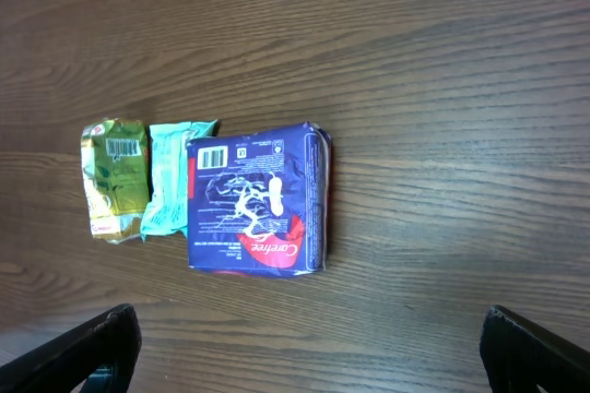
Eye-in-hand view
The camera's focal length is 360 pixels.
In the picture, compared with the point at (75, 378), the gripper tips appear higher.
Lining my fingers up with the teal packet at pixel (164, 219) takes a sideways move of 14.9 cm left.
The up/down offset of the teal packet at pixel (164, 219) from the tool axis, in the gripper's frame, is 10.2 cm down.
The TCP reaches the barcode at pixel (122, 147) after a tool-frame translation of 18.5 cm left, 3.1 cm down and 26.2 cm forward.
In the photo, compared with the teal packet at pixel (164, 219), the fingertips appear lower.
